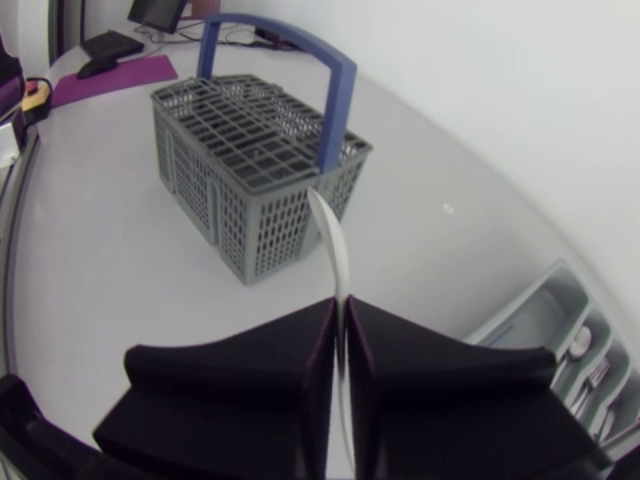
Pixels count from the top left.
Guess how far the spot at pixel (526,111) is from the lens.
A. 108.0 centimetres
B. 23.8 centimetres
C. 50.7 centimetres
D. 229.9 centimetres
C.
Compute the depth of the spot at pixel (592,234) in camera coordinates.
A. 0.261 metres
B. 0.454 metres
B.
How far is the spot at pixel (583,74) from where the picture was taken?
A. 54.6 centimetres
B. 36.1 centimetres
B.
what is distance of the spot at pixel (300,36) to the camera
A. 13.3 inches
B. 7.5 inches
B.
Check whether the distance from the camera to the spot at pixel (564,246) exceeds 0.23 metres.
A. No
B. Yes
B.
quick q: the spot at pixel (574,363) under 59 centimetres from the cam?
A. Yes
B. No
A.
